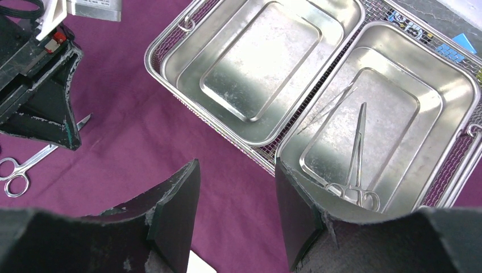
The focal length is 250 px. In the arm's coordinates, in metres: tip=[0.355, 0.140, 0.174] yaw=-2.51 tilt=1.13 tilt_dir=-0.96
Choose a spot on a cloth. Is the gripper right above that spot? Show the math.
Cloth: pixel (144, 135)
Where the gripper would land: (232, 181)
Error right in the image ≈ -0.113 m
Error up in the image ≈ 0.058 m
Image right, in the arm's axes = (cos(yaw), sin(yaw)) = (cos(-2.51), sin(-2.51)) = (-0.807, -0.590)
Image up, in the arm's axes = (-sin(yaw), cos(yaw)) = (0.590, -0.807)
Move = error right * image right + error up * image up = -0.113 * (-0.807, -0.590) + 0.058 * (0.590, -0.807) = (0.125, 0.020) m
Target = tip + move = (0.355, 0.140) + (0.125, 0.020) = (0.480, 0.160) m
Length of the move = sqrt(0.125^2 + 0.020^2) = 0.127 m
Lined up (within 0.02 m)? 0.127 >= 0.02, so no
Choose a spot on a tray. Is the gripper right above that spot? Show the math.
Tray: pixel (422, 102)
Where the gripper would land: (232, 181)
Error right in the image ≈ 0.255 m
Error up in the image ≈ 0.105 m
Image right, in the arm's axes = (cos(yaw), sin(yaw)) = (cos(-2.51), sin(-2.51)) = (-0.807, -0.590)
Image up, in the arm's axes = (-sin(yaw), cos(yaw)) = (0.590, -0.807)
Move = error right * image right + error up * image up = 0.255 * (-0.807, -0.590) + 0.105 * (0.590, -0.807) = (-0.144, -0.235) m
Target = tip + move = (0.355, 0.140) + (-0.144, -0.235) = (0.211, -0.095) m
Length of the move = sqrt((-0.144)^2 + (-0.235)^2) = 0.276 m
Lined up (within 0.02 m)? 0.276 >= 0.02, so no
